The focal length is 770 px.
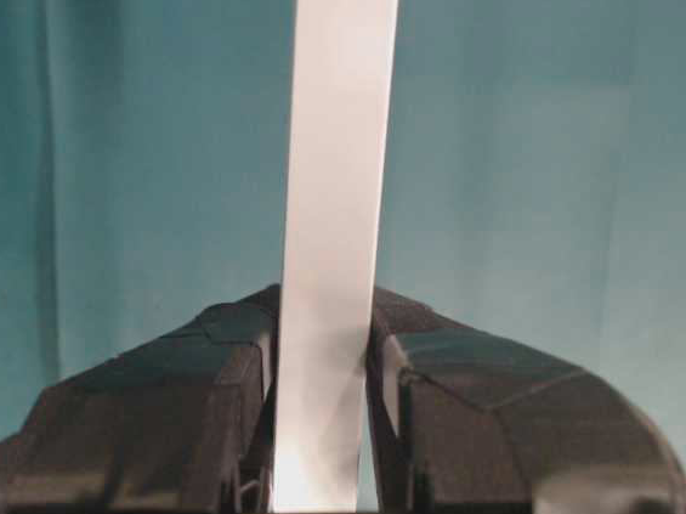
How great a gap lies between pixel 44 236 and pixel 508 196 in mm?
276

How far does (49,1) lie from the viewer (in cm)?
42.7

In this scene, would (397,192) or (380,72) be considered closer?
(380,72)

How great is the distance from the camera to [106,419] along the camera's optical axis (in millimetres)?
71

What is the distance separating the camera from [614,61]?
443mm

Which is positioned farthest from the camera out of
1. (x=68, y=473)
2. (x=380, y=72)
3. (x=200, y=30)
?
(x=200, y=30)

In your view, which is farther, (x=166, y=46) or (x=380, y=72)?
(x=166, y=46)

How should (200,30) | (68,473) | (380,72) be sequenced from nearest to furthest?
(68,473) < (380,72) < (200,30)

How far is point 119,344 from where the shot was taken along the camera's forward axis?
1.540 feet

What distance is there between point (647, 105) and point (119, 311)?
33.4 centimetres

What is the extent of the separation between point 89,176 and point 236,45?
11.5 cm

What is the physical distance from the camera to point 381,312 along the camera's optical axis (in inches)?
4.88

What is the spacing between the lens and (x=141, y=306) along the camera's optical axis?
18.31 inches

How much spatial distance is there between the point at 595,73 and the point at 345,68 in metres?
0.367

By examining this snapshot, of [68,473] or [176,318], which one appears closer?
[68,473]

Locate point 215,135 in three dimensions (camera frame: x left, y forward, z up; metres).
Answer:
(0.074, 0.446, 0.071)

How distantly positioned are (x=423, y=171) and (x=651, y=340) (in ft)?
0.575

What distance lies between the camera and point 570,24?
0.438 metres

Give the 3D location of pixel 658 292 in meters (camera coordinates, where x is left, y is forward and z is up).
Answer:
(-0.191, 0.471, -0.021)

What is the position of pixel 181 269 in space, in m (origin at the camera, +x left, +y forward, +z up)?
(0.097, 0.461, -0.007)

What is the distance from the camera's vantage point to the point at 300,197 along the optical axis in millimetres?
120

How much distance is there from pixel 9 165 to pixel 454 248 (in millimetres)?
267

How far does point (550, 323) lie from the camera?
474 mm
